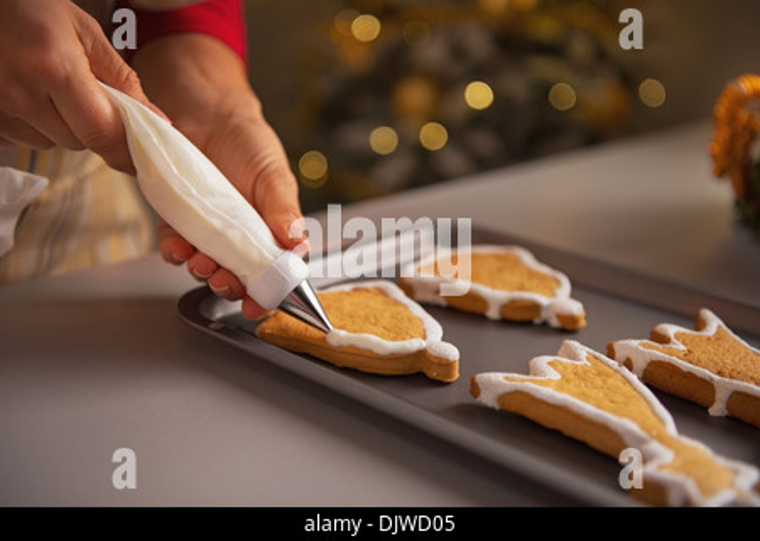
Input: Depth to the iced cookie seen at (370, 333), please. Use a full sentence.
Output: The iced cookie seen at (370, 333) has a depth from the camera of 71 cm.
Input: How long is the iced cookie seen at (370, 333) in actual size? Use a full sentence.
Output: The object referred to as the iced cookie seen at (370, 333) is roughly 11 cm long.
